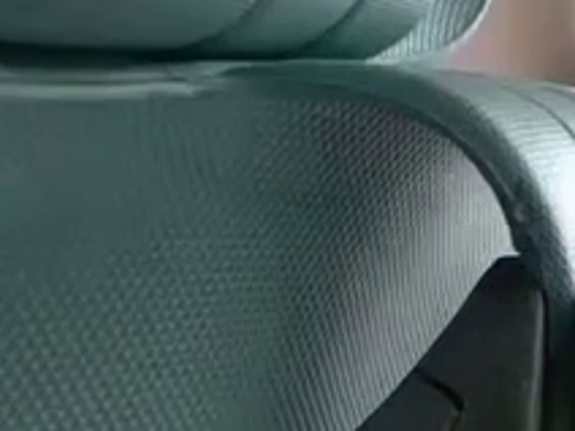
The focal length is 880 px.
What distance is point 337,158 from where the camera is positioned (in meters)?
0.138

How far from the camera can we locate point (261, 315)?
0.139 meters

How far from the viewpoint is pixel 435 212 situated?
0.453 feet

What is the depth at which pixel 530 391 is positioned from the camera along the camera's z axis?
2.78 inches

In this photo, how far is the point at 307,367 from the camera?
140 mm

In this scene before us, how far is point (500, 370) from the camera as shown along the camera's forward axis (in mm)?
74

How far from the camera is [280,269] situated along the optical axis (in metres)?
0.139

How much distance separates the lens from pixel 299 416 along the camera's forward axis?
139mm

